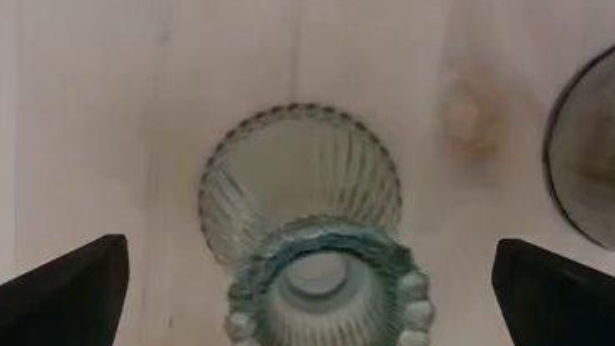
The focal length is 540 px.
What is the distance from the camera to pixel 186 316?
19.1 centimetres

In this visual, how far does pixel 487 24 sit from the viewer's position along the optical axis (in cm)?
18.3

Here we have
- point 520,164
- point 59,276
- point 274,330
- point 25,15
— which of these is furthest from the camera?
point 520,164

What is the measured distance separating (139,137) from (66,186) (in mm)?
31

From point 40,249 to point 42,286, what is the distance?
0.120 meters

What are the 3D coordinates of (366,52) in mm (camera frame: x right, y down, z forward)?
(19, -40, 181)

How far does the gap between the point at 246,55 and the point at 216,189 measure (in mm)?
45

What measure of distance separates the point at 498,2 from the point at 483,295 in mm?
101

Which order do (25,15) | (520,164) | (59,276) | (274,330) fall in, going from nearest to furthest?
(59,276) → (274,330) → (25,15) → (520,164)

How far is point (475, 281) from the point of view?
198mm

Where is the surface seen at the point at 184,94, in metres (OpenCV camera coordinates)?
(-0.041, -0.026, 0.178)

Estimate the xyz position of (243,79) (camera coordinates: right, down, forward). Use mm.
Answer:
(-22, -31, 179)

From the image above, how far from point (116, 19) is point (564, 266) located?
14.7 centimetres

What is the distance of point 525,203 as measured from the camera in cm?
19.5

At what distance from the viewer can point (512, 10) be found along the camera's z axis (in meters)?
0.183

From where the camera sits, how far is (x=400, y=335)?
106 millimetres

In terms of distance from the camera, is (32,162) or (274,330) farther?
(32,162)

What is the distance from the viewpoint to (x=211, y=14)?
0.174 meters

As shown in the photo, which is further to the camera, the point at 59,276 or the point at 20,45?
the point at 20,45

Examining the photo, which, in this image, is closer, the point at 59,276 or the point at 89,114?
the point at 59,276

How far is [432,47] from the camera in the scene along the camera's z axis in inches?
7.19

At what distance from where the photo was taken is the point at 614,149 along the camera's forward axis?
160 mm

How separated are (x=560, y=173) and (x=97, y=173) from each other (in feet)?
0.511
